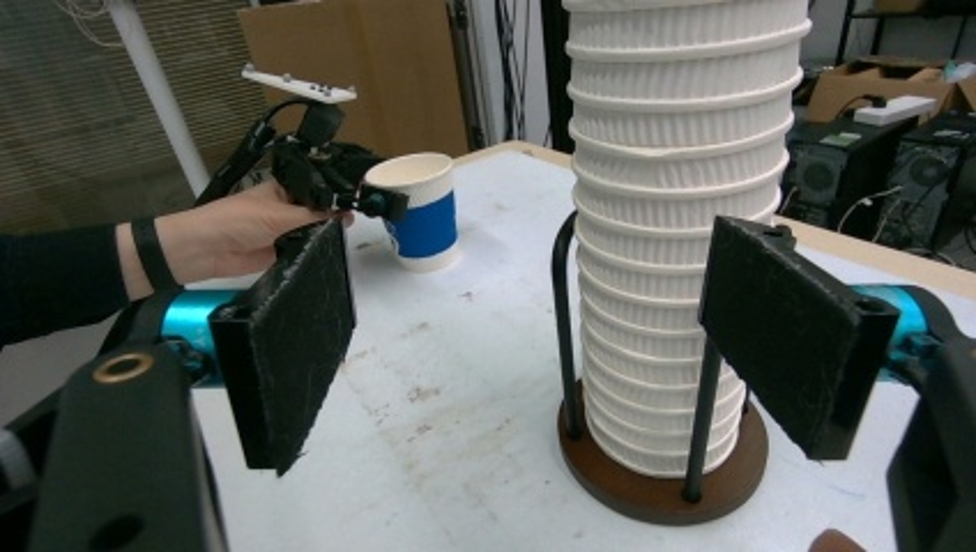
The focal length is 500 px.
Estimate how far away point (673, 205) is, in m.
0.17
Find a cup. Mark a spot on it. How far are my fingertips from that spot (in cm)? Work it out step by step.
Where the fingertips would meet: at (527, 304), depth ≈ 11.2 cm
Cup: at (417, 185), depth ≈ 42.0 cm
Ahead = object depth − fingertip depth = 42.0 − 11.2 = 30.8 cm
Right of the fingertips ≈ -6.7 cm
Down from the fingertips ≈ -8.2 cm
Total distance = √(ahead² + right² + down²) = √(30.8² + (-6.7)² + (-8.2)²) = 32.6 cm
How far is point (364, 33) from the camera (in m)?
1.75
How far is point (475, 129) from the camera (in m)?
2.14
